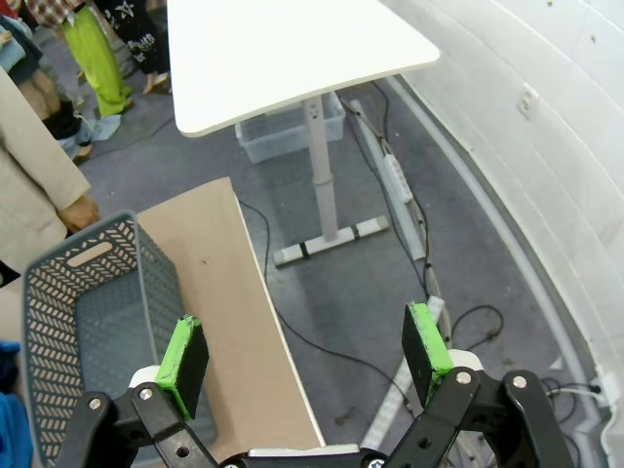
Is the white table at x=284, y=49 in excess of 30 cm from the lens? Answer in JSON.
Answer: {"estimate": true}
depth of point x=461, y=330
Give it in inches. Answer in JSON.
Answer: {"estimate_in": 49.2}
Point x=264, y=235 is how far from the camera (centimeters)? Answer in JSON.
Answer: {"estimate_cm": 153.4}
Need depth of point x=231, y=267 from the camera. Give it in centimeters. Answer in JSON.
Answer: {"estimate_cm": 51.3}
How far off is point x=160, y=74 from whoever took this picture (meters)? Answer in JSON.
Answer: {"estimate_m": 2.136}
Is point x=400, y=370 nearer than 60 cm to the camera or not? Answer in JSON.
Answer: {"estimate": false}
